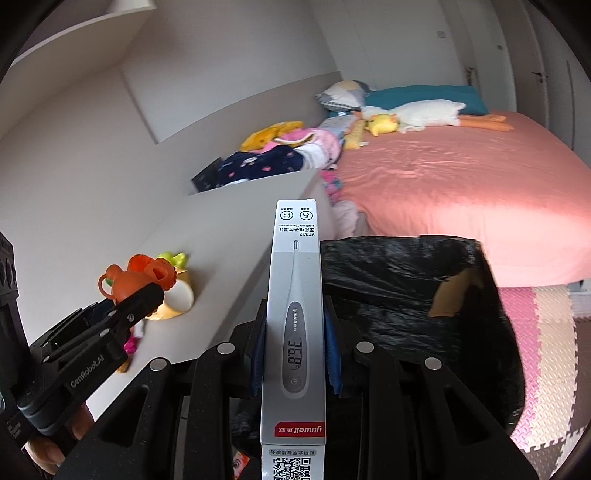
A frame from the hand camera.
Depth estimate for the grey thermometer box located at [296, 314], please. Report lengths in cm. 10.3 centimetres
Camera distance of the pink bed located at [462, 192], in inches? 25.5 inches
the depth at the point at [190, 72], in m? 0.619 metres
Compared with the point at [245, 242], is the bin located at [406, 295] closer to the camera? nope
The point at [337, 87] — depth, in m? 1.574 metres
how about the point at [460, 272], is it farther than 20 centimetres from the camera yep
